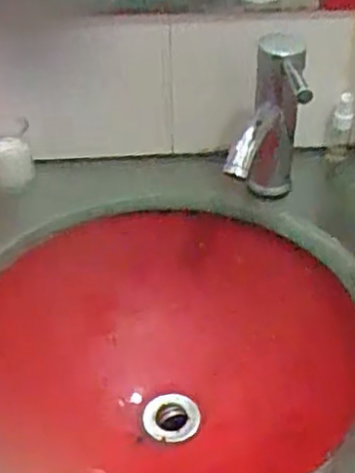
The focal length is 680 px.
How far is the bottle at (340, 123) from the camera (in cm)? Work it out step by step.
Edge pixels: (347, 91), (332, 162)
Real span ≈ 8.6 cm
Span in pixels = √((347 - 332)² + (162 - 91)²) = 73 px
Depth = focal length × real span / span in pixels = 680 × 8.6 / 73 = 80.1 cm
